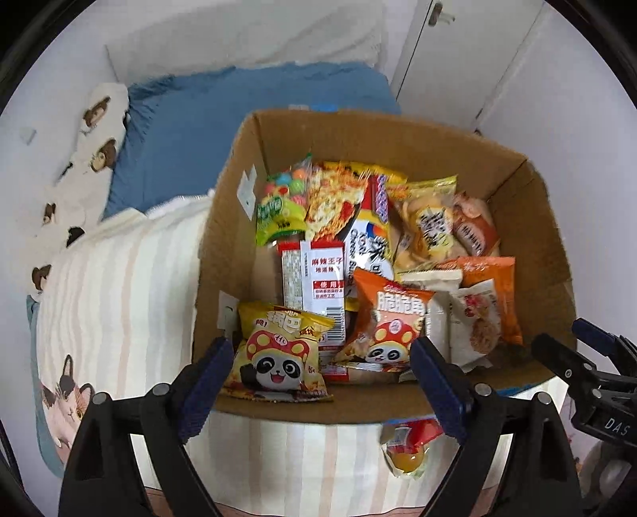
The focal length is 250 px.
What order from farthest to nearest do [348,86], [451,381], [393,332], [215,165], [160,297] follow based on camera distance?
[348,86]
[215,165]
[160,297]
[393,332]
[451,381]

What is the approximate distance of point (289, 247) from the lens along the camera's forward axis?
22.0cm

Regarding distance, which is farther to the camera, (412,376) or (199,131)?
(199,131)

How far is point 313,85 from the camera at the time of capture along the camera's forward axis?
0.860m

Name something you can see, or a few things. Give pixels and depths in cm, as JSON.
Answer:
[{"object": "yellow panda bag", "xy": [279, 358], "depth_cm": 16.1}, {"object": "cardboard box", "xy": [231, 191], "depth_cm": 18.6}, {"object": "orange panda bag", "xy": [388, 326], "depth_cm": 18.4}, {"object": "striped blanket", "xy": [120, 278], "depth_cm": 21.5}]

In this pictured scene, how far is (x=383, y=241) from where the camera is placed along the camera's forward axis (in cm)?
22.6

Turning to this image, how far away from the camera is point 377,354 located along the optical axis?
0.191m

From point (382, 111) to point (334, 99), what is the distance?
0.204 m

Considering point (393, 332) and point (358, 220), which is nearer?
point (393, 332)

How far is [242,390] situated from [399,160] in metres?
0.268

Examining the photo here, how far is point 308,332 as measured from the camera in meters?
0.186

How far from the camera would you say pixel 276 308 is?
0.203m

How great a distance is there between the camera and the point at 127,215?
1.109 ft

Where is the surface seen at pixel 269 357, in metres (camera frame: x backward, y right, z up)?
(-0.161, -0.035, -0.059)

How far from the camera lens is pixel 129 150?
68.6cm

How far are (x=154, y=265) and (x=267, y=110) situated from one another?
20.0 centimetres

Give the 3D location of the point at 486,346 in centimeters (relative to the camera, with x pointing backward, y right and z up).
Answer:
(-17.7, 15.0, -6.7)

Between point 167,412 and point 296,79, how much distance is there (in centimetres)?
124.6
